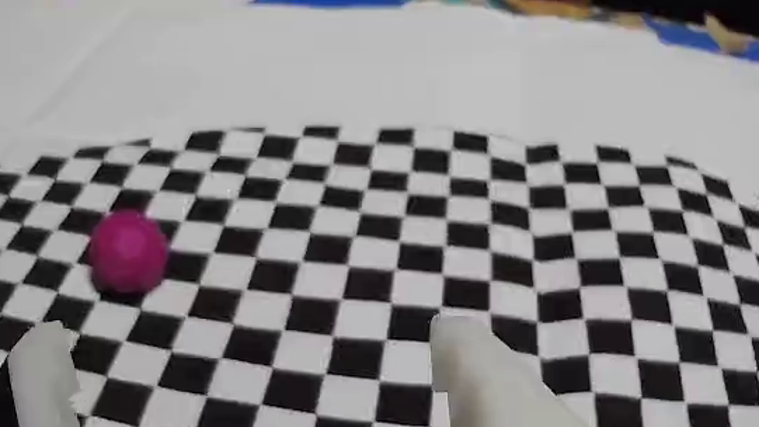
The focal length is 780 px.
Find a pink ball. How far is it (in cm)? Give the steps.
Position in the image: (126, 249)
Endpoints: (127, 209), (127, 297)
Size in the image = 297 - 209 = 88 px
Real size ≈ 3.6 cm
Depth = focal length · real size / size in the image = 780 · 3.6 / 88 = 31.9 cm
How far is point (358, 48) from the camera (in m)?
0.50
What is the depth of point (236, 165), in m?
0.39
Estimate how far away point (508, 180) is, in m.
0.39
